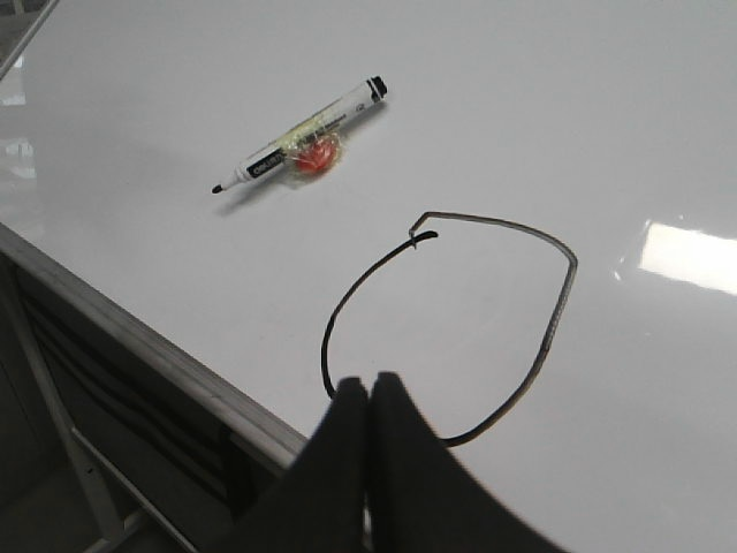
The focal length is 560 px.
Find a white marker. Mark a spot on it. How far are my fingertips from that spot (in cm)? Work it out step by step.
Where the fingertips would meet: pixel (376, 417), depth ≈ 11.7 cm
White marker: pixel (267, 160), depth ≈ 38.2 cm
Ahead = object depth - fingertip depth = 38.2 - 11.7 = 26.5 cm
Right of the fingertips ≈ -7.2 cm
Down from the fingertips ≈ -10.2 cm
Total distance = √(ahead² + right² + down²) = √(26.5² + (-7.2)² + (-10.2)²) = 29.3 cm
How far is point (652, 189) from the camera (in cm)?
29.3
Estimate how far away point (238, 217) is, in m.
0.40
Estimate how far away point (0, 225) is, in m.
0.51
